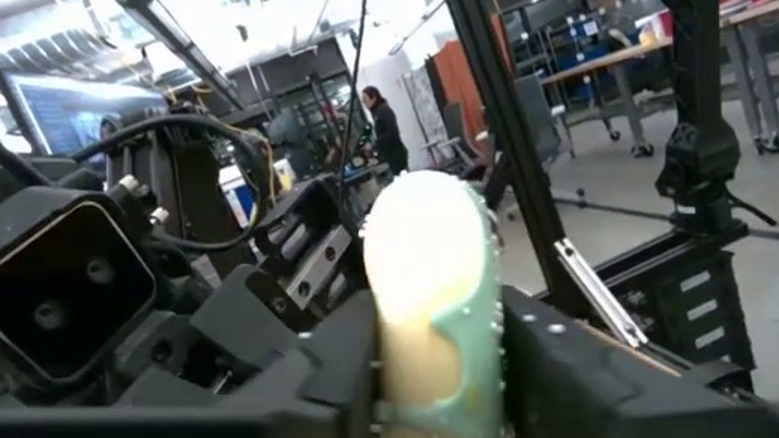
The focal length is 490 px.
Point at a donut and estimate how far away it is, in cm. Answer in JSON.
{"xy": [428, 284], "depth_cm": 8.2}
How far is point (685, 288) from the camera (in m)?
0.66
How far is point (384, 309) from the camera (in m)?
0.09
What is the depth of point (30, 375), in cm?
13.8
